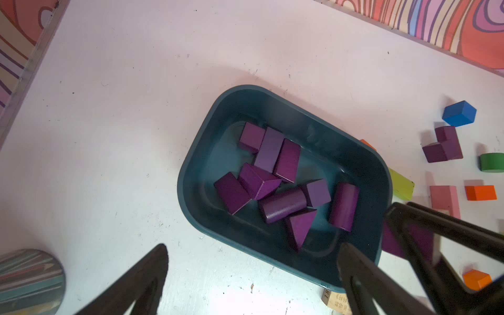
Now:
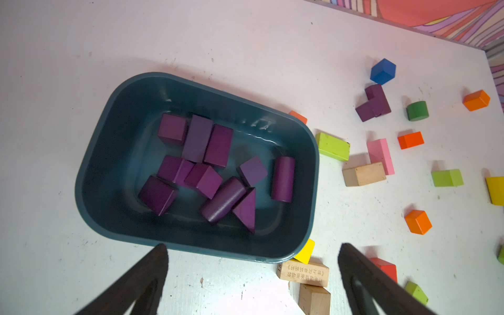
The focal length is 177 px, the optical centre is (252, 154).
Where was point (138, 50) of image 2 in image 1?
[227, 58]
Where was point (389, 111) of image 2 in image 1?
[461, 157]
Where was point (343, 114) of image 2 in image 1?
[409, 150]
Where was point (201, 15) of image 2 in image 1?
[285, 32]
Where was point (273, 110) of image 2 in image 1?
[350, 136]
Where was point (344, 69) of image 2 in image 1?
[415, 104]
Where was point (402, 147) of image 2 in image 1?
[468, 198]
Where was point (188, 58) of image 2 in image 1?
[268, 71]
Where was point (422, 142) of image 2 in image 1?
[494, 197]
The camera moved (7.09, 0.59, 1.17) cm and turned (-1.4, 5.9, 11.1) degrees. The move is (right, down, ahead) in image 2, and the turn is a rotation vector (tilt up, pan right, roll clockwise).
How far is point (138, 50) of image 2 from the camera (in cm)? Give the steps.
Match in image 1: (227, 58)
Lens distortion: small, but non-square pixels can throw off triangulation
Estimated depth ≈ 25.9 cm
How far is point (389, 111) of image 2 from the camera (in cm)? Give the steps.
Match in image 1: (461, 157)
Lens distortion: small
Without the rotation = (461, 157) rotated by (1.4, -5.9, -11.1) degrees = (419, 118)
Shift in x = 419 − 389 = 30 px
Pixels from centre = 419 − 252 = 167 px
Depth = (focal length × move right − pixels from centre × move ahead) ÷ shift = (177 × 7.09 − 167 × 1.17) ÷ 30 = (1254.93 − 195.39) ÷ 30 = 1059.54 ÷ 30 = 35.3 cm
